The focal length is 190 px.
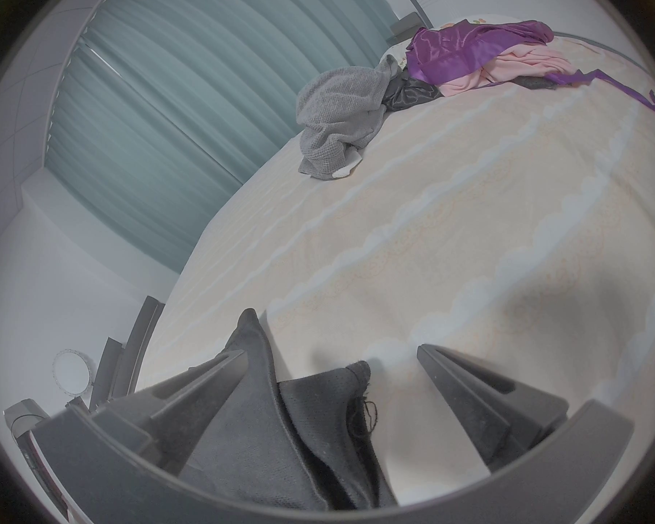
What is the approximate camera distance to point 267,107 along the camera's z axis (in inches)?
39.45

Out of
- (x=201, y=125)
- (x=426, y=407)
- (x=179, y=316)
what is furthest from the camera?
(x=201, y=125)

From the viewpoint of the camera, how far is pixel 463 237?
0.094m

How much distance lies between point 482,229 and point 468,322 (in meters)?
0.054

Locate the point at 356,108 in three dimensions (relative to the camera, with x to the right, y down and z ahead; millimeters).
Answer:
(44, -231, 232)

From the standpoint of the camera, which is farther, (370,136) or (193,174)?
(193,174)

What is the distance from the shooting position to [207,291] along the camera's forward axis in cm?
34.6

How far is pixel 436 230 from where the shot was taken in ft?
0.357

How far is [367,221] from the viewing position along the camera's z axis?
15.5 cm

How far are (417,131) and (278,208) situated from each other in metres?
0.246

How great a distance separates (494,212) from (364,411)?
0.438 ft

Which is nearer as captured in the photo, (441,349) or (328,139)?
(441,349)

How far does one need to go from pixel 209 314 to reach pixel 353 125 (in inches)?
14.83

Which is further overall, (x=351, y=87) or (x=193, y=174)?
(x=193, y=174)

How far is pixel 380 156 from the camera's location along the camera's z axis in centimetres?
20.3

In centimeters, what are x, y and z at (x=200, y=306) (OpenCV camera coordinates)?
(-25.8, 9.2, 33.2)

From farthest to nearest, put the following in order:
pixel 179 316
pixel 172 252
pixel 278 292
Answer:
pixel 172 252, pixel 179 316, pixel 278 292

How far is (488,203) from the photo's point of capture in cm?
9.2

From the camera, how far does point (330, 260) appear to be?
15.7cm

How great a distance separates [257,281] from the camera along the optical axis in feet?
0.731

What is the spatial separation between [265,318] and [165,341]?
0.529m

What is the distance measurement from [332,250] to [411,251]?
7.0 cm

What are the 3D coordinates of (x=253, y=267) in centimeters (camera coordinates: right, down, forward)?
(-10.4, 0.7, 25.3)
